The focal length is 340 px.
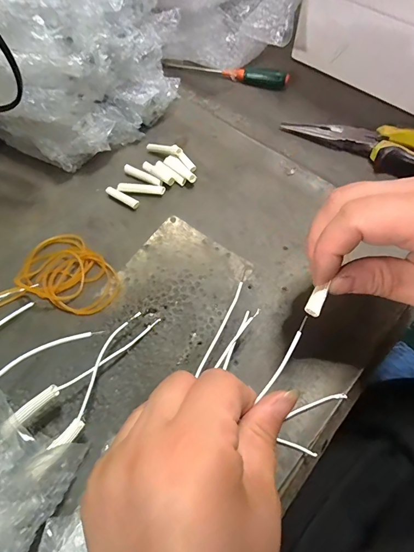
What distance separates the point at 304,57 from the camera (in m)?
0.403

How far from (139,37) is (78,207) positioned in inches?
6.63

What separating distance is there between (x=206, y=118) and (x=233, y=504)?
0.350m

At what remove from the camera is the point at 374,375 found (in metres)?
0.386

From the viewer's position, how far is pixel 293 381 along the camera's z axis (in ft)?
0.792

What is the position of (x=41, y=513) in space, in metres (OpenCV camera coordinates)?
(-0.088, 0.127, 0.183)

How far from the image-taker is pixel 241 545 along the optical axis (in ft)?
0.400

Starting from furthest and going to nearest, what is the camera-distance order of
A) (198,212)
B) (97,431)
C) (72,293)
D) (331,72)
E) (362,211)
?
(331,72) → (198,212) → (72,293) → (97,431) → (362,211)

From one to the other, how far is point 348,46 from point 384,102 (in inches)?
2.78

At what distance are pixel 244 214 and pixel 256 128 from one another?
0.374 feet

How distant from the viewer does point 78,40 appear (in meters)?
0.274

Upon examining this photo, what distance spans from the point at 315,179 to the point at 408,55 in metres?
0.153

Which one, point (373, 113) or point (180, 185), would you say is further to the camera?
point (373, 113)

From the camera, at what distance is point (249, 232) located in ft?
0.980

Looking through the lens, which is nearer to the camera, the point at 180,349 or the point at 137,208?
the point at 180,349

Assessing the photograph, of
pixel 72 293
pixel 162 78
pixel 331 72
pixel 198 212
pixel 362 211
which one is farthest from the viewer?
pixel 331 72

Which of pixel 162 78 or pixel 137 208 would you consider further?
pixel 162 78

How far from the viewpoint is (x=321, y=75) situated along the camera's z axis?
0.399 m

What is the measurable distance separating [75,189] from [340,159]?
0.852ft

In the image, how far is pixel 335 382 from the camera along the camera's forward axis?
237 millimetres

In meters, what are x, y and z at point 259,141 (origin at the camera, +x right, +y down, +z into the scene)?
(0.053, -0.137, 0.351)

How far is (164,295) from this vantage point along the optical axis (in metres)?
0.263

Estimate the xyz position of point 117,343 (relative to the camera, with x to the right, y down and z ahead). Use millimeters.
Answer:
(-65, 49, 249)
